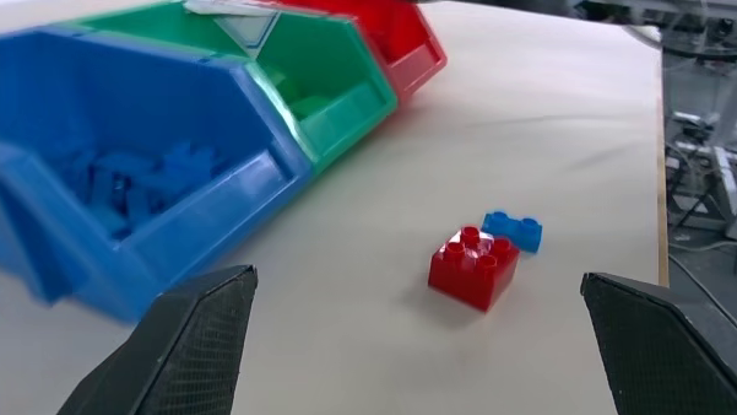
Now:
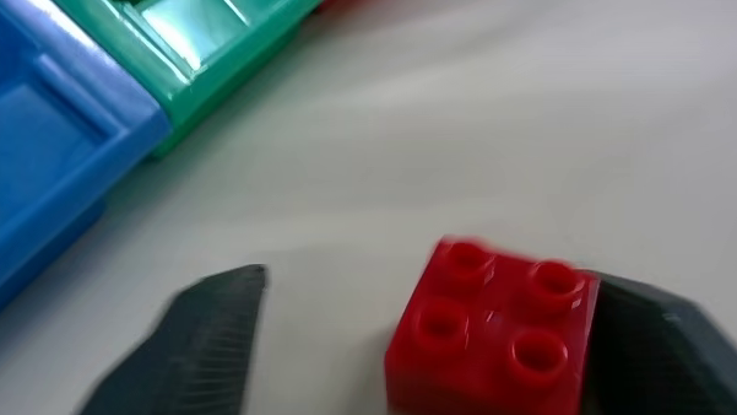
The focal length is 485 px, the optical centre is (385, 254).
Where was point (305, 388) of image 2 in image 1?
[384, 292]
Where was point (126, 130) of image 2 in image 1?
[299, 175]
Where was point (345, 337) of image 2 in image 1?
[400, 276]
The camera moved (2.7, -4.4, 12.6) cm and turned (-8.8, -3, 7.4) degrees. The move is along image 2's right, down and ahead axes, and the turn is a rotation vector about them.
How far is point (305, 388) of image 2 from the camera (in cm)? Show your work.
In image 1: (384, 292)
Lens distortion: small
With the camera's turn undone = (384, 292) rotated by (8.8, 3, -7.4) degrees = (409, 216)
Disparity in y = 216 - 388 = -172 px
Pixels from centre = 216 - 254 = -38 px
Depth = (focal length * move down - pixels from centre * move ahead) / disparity = (485 * (-4.4) - (-38) * 12.6) / (-172) = (-2134 - (-478.8)) / (-172) = -1655.2 / (-172) = 9.6 cm
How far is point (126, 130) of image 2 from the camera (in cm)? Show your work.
In image 1: (299, 175)
Lens distortion: small
With the camera's turn undone = (299, 175) rotated by (8.8, 3, -7.4) degrees = (308, 108)
Disparity in x = 308 - 126 = 182 px
Pixels from centre = 308 - 385 = -77 px
Depth = (focal length * move right - pixels from centre * move ahead) / disparity = (485 * 2.7 - (-77) * 12.6) / 182 = (1309.5 - (-970.2)) / 182 = 2279.7 / 182 = 12.5 cm
